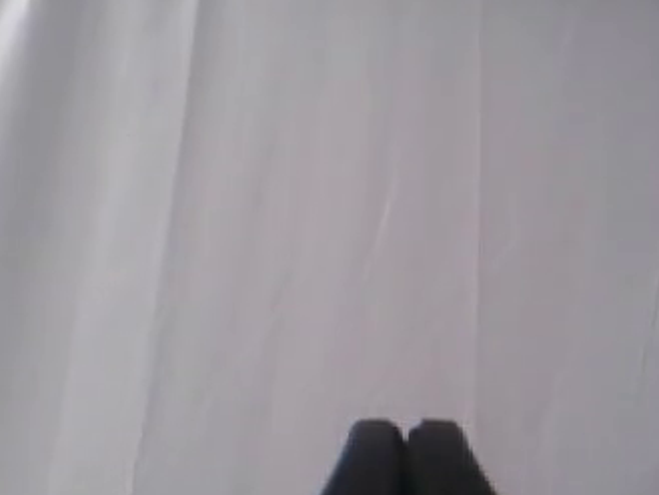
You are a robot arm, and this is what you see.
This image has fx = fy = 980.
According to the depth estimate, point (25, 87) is 65 cm from the camera.
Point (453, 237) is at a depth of 61 cm.
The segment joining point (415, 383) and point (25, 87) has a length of 32 cm.
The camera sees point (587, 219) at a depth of 61 cm.
